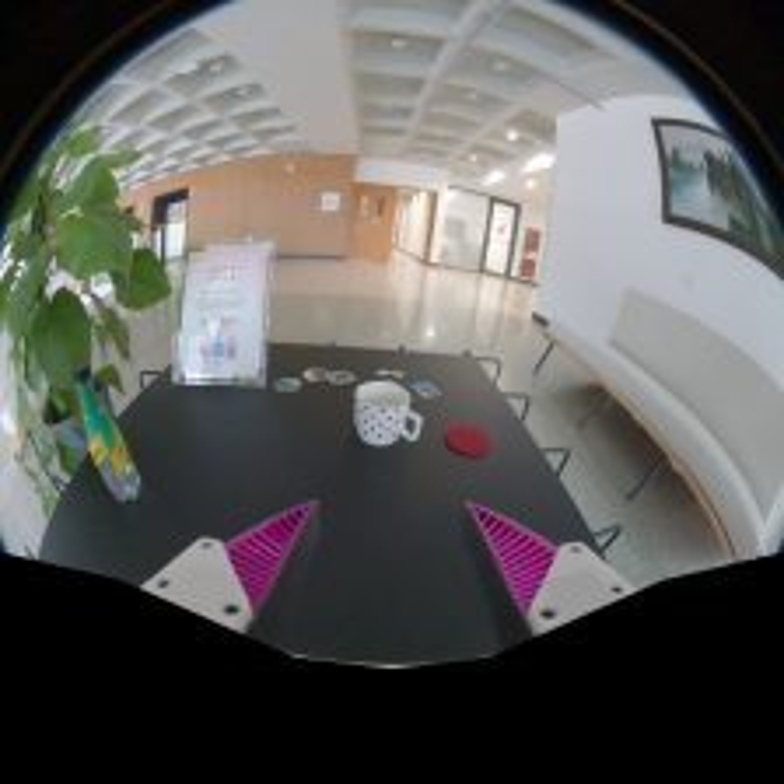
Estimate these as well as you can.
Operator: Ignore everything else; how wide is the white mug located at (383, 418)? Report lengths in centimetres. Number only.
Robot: 10
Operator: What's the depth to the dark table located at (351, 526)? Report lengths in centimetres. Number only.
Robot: 37
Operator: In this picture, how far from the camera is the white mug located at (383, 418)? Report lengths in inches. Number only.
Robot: 19
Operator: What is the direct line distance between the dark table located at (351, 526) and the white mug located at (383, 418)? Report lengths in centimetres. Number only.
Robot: 19
